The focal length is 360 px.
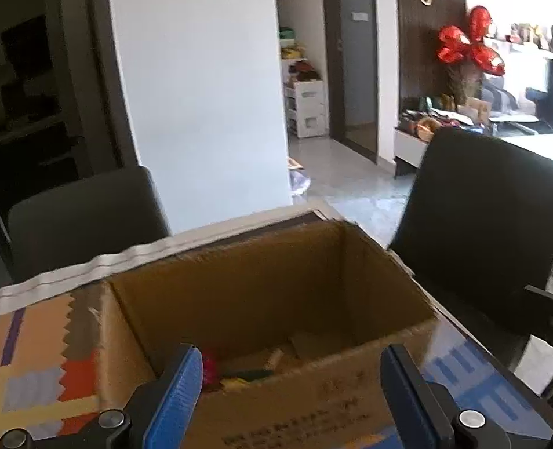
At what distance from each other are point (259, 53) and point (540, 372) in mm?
1614

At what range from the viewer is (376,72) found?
2.491 m

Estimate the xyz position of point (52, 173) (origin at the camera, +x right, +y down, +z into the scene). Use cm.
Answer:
(-206.2, -51.5, 280.5)

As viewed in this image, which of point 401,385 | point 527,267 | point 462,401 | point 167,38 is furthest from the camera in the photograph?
point 167,38

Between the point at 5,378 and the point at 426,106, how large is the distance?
2611 mm

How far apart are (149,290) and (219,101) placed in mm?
1115

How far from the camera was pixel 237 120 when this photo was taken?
4.394 feet

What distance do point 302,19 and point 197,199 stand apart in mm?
2964

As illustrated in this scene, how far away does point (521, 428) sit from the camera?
0.249 metres

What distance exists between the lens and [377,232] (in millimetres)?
1949

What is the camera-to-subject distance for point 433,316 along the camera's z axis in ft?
0.722

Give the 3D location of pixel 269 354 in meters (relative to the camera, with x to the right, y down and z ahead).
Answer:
(-0.009, 0.142, 0.373)

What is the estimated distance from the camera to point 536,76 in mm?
2616

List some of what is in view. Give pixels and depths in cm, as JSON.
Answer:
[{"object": "box", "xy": [271, 328], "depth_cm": 36.6}, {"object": "tabletop", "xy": [23, 386], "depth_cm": 34.9}]

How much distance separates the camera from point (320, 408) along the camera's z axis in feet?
0.726

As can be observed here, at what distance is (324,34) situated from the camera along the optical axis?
311.4 centimetres

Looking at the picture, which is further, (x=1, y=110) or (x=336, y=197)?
(x=1, y=110)

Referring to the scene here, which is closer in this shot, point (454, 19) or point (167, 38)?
point (167, 38)
